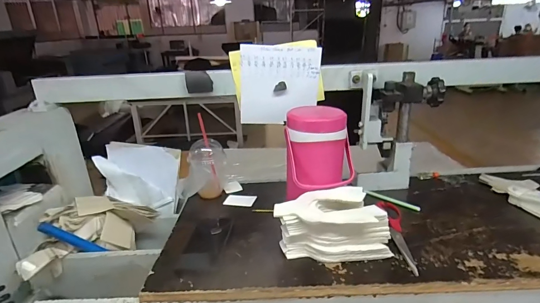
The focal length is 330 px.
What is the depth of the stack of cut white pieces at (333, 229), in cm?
60.9
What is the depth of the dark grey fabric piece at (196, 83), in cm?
78.9
